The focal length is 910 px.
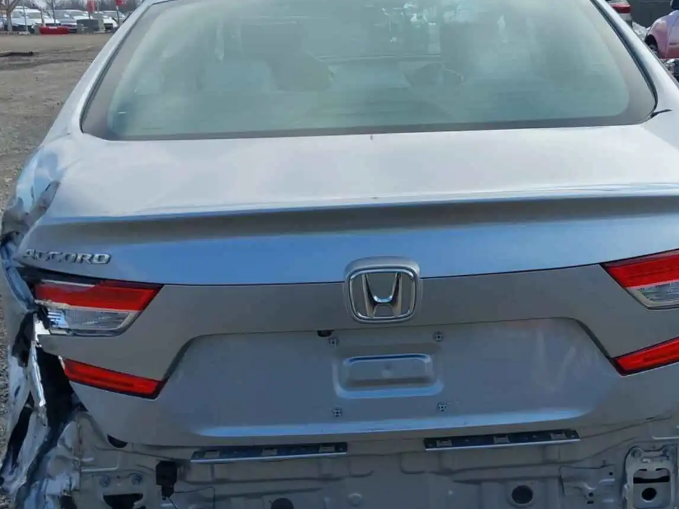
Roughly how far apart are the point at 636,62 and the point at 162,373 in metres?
1.70

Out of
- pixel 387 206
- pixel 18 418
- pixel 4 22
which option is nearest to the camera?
pixel 387 206

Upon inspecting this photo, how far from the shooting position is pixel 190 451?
2.03 m

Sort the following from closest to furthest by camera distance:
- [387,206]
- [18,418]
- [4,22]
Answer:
[387,206], [18,418], [4,22]

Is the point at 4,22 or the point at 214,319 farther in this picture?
the point at 4,22

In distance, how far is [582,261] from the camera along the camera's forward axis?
6.12ft

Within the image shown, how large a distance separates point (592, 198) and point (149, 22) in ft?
5.88

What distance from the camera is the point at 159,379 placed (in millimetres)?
1966

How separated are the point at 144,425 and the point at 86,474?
8.9 inches

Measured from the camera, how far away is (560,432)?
6.57ft

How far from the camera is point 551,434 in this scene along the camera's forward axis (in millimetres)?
2004

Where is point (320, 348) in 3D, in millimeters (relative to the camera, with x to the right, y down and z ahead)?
(-39, 202, 1934)

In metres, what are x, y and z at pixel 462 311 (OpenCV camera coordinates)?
(0.26, 0.12, 1.88)

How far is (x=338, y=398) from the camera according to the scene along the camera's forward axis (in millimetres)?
1949

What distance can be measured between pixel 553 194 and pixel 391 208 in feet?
1.15

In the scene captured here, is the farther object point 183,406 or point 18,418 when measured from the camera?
point 18,418

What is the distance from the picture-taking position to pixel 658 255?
73.9 inches

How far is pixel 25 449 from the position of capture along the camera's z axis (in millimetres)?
2290

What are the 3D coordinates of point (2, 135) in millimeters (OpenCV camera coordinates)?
(-4053, -1424, 11322)

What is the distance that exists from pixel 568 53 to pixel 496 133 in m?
0.63

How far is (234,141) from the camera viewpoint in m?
2.36

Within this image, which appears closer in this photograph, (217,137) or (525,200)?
(525,200)

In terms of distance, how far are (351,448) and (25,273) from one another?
81 cm
